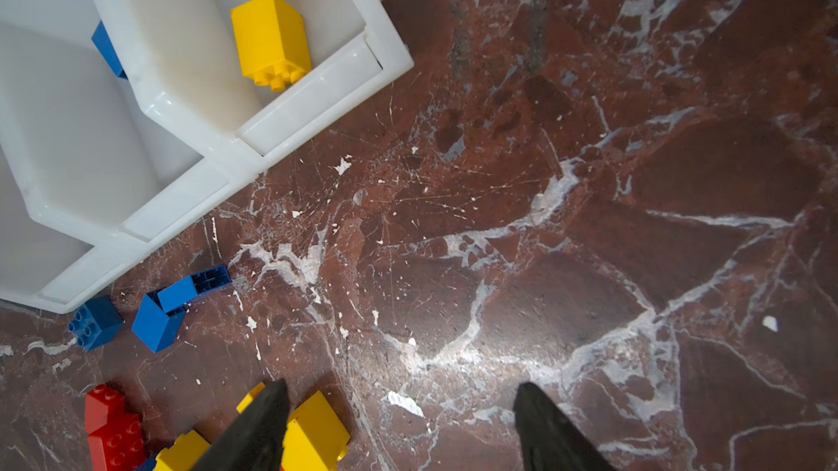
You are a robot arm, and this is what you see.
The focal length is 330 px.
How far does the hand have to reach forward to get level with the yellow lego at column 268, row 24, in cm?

approx. 15.9 centimeters

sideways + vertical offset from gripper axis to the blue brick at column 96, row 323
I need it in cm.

26.8 centimeters to the left, 13.2 centimeters down

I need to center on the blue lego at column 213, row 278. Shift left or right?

left

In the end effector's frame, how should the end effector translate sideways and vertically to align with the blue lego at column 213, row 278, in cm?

14.0 centimeters to the left, 7.3 centimeters down

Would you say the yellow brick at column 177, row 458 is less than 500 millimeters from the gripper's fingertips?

yes

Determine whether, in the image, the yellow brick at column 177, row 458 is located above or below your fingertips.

below

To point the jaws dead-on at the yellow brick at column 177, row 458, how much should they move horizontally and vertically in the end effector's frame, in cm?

17.8 centimeters to the left, 20.5 centimeters down

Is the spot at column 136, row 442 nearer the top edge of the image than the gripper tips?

no

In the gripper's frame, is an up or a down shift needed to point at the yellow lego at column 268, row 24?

up

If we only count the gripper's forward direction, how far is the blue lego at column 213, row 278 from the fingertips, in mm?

approx. 145 millimeters

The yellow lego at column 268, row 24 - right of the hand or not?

no

